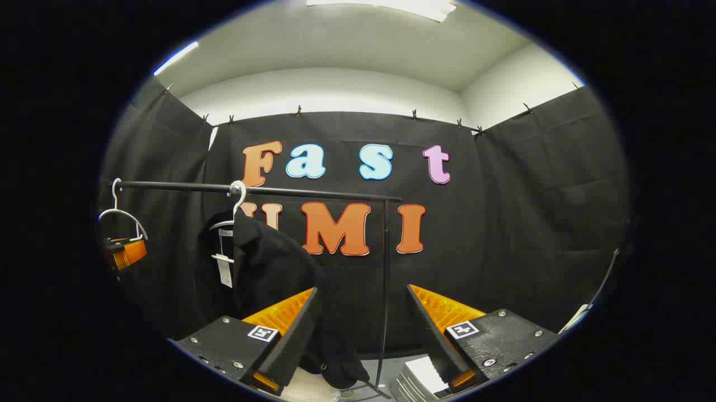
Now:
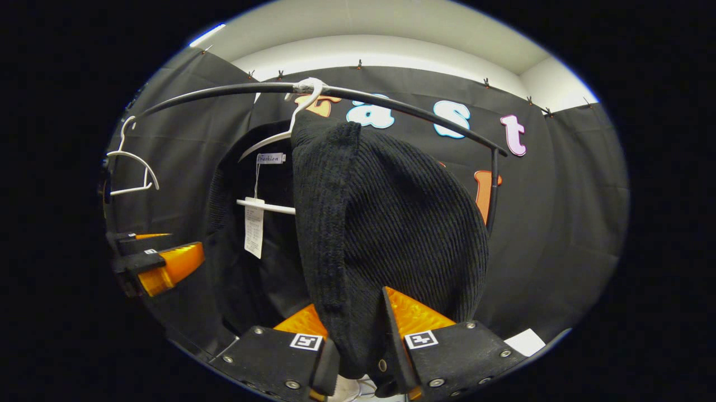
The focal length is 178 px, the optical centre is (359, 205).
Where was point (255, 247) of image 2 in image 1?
[228, 281]
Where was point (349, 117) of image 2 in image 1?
[287, 170]
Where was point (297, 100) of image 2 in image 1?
[245, 152]
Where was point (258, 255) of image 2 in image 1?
[230, 286]
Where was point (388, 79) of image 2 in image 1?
[322, 126]
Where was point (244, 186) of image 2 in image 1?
[214, 245]
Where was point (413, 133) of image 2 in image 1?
[341, 179]
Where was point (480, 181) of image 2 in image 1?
[404, 214]
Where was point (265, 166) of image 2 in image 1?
[225, 236]
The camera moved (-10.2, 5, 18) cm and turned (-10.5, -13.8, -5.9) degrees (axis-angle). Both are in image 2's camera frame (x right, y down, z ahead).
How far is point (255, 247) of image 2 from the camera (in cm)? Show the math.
Same point in image 1: (228, 281)
Lens distortion: too large to triangulate
Depth by eye ~ 22.1 cm
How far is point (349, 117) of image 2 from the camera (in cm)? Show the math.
Same point in image 1: (287, 170)
Lens distortion: too large to triangulate
Depth by eye ~ 82.1 cm
